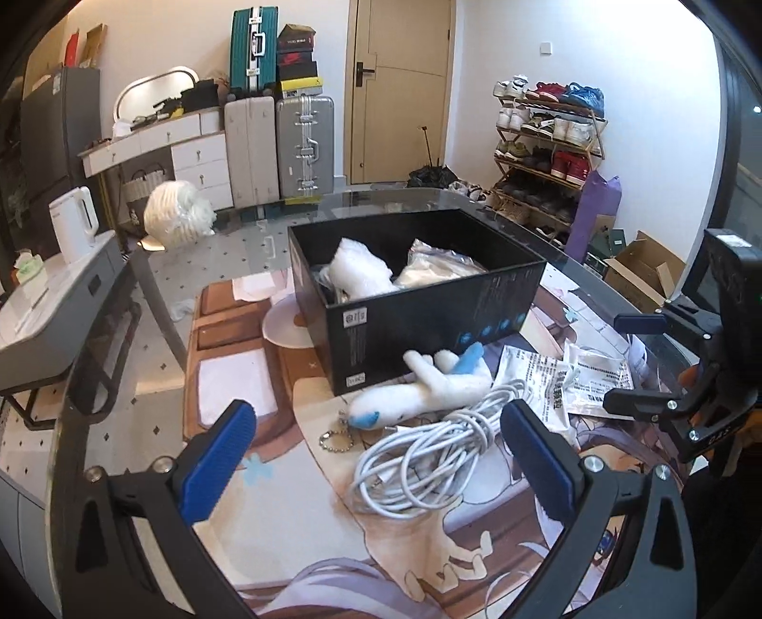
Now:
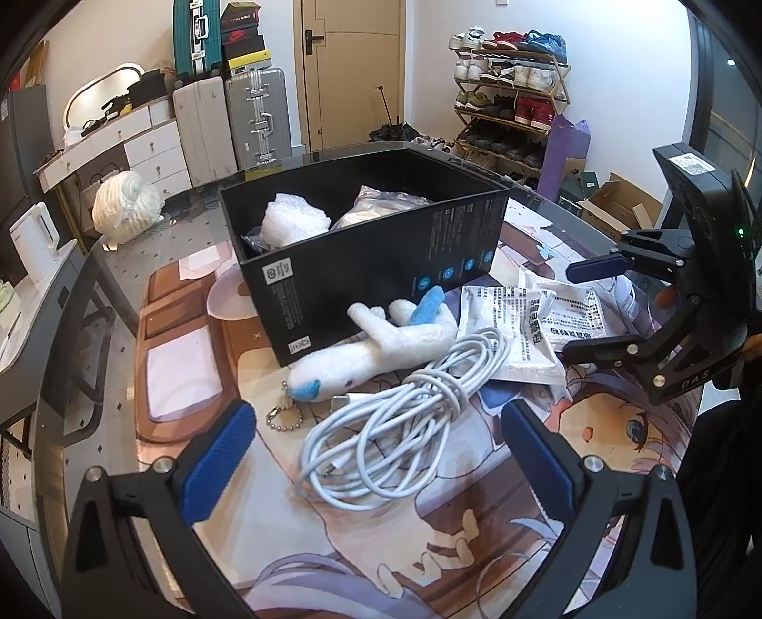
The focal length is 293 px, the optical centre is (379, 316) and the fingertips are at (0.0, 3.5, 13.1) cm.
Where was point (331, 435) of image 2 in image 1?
[378, 457]
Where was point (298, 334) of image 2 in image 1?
[357, 370]
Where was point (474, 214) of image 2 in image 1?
[516, 282]
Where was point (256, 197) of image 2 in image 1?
[320, 236]
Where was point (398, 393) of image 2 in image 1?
[437, 427]
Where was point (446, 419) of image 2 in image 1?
[476, 451]
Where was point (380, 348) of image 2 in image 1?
[430, 392]
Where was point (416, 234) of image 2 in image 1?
[467, 297]
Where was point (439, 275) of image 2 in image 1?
[479, 332]
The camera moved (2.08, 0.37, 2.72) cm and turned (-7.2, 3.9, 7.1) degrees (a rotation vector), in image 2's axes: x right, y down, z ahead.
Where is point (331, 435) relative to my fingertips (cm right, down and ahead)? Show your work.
Match in image 1: (378, 457)
Lens distortion: too large to triangulate
Depth by eye ≈ 12.7 cm
Right of the camera ≈ -2.2 cm
Down from the camera ≈ 5.5 cm
From the fingertips = (right, down, depth) − fingertips = (-2.2, 5.5, 12.7) − (0.0, 3.5, 13.1) = (-2.2, 2.0, -0.4) cm
Between the fingers? no
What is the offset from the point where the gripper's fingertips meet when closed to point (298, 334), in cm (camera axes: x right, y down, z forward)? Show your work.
Match in image 1: (357, 370)
Lens distortion: small
With the camera's turn undone = (357, 370) rotated by (7.2, -3.9, -7.1) degrees = (342, 336)
Disparity in x = 342 − 298 = 44 px
Pixels from centre = 342 − 379 = -37 px
Depth = (focal length × move right − pixels from centre × move ahead) ÷ disparity = (293 × 2.08 − (-37) × 2.72) ÷ 44 = (609.44 − (-100.64)) ÷ 44 = 710.08 ÷ 44 = 16.1 cm
Right of the camera = (x − centre x) × depth ÷ focal length = (298 − 379) × 16.1 ÷ 293 = -4.5 cm
Down from the camera = (y − centre y) × depth ÷ focal length = (334 − 316) × 16.1 ÷ 293 = 1.0 cm
From the fingertips = (right, down, depth) − fingertips = (-4.5, 1.0, 16.1) − (0.0, 3.5, 13.1) = (-4.5, -2.5, 3.0) cm
Between the fingers? no
